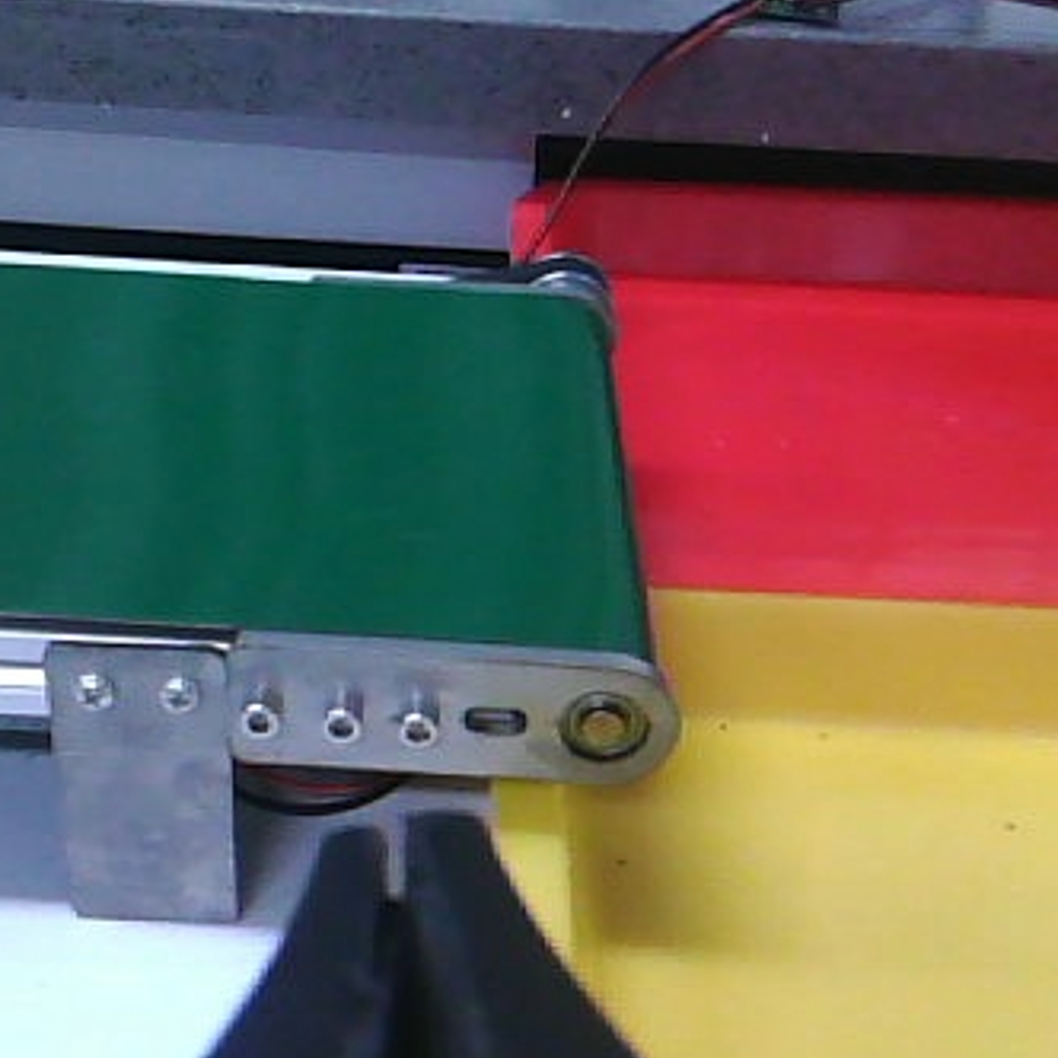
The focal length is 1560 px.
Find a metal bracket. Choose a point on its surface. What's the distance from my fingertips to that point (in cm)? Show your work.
Where the fingertips would meet: pixel (419, 945), depth ≈ 11.7 cm
Metal bracket: pixel (138, 712), depth ≈ 29.2 cm
Forward = object depth − fingertip depth = 29.2 − 11.7 = 17.5 cm
Right of the fingertips ≈ -5.1 cm
Down from the fingertips ≈ 0.4 cm
Total distance = √(forward² + right² + down²) = √(17.5² + (-5.1)² + 0.4²) = 18.2 cm
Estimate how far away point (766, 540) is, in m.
0.43
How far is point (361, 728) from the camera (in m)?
0.29
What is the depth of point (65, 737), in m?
0.30
